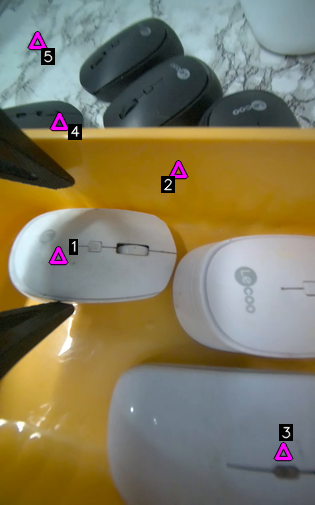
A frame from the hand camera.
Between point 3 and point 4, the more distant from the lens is point 4.
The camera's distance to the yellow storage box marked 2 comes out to 8 cm.
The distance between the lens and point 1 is 9 cm.
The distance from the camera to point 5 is 23 cm.
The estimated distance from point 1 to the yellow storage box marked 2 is 7 cm.
